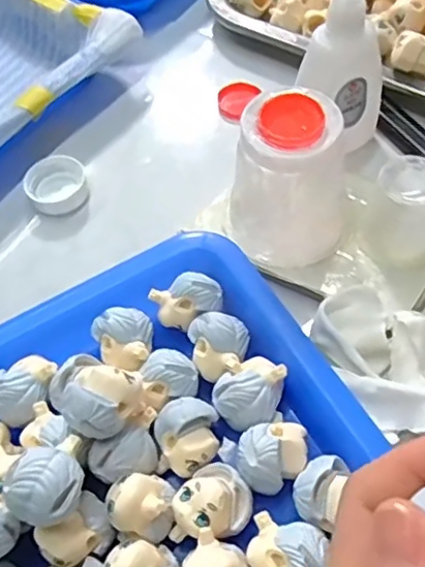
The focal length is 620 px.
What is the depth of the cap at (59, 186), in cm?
31.6
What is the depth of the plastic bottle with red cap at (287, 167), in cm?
26.4
